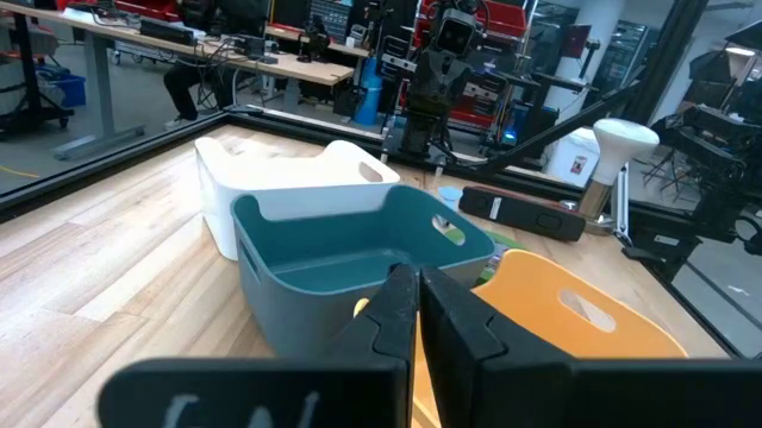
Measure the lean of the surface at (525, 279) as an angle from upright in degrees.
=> 13
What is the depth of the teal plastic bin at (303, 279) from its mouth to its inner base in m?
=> 0.080
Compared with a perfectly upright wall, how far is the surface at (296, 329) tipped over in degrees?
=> 10
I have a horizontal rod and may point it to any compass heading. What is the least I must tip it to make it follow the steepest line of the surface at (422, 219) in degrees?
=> 79
